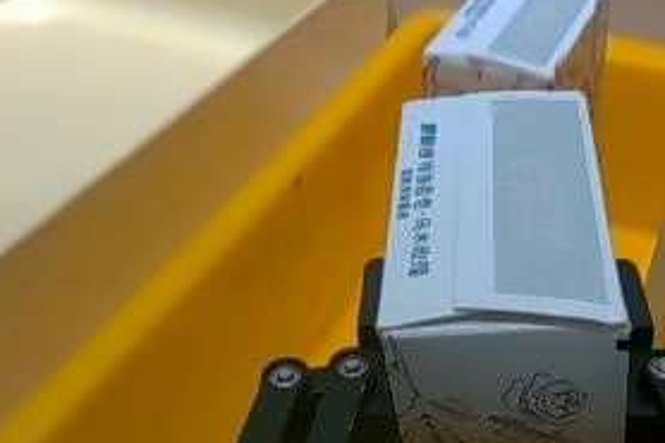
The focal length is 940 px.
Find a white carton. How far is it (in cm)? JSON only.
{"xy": [501, 314], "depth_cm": 13.9}
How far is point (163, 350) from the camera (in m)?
0.204
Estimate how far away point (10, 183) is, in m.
0.360
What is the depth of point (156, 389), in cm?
20.4
